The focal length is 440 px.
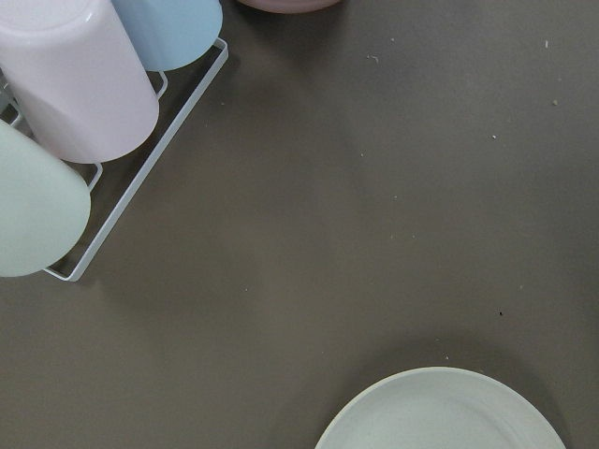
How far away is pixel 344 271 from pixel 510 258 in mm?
139

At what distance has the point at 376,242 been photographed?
353 millimetres

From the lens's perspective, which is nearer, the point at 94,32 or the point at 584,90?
the point at 94,32

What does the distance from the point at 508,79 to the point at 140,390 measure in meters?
0.403

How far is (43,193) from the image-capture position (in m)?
0.217

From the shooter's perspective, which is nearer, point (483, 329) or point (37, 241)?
point (37, 241)

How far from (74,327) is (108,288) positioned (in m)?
0.036

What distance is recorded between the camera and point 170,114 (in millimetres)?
359

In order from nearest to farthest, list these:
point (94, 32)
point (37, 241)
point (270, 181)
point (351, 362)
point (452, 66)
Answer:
point (94, 32) → point (37, 241) → point (351, 362) → point (270, 181) → point (452, 66)

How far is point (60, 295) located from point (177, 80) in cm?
19.4

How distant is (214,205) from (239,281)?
64mm

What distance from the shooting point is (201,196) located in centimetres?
34.9

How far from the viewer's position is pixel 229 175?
354 mm

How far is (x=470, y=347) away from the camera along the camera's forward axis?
0.342 metres

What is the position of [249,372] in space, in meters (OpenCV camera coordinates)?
(-0.038, 0.109, 0.325)

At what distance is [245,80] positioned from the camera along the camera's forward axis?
1.221 ft

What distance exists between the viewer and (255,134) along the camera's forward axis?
1.191ft

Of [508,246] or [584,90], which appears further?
[584,90]

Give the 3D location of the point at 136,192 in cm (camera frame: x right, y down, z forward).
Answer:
(-13.0, -2.8, 34.6)

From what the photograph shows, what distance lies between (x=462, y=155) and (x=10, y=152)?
32.5cm

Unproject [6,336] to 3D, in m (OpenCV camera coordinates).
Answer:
(-0.214, 0.080, 0.316)

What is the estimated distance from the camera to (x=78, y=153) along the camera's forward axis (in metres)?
0.249

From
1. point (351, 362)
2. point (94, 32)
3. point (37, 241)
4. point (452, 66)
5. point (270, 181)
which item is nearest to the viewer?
point (94, 32)
